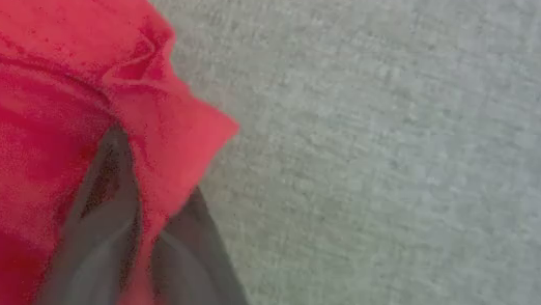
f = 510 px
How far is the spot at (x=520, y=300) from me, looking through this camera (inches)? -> About 5.0 inches.
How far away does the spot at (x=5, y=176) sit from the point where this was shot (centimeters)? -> About 10.0 centimeters.
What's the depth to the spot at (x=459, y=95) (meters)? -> About 0.117 meters.
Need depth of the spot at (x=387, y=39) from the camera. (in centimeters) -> About 11.5 centimeters.
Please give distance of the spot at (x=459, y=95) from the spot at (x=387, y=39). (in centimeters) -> About 1.8 centimeters.
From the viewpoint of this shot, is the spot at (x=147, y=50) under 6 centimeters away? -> No.
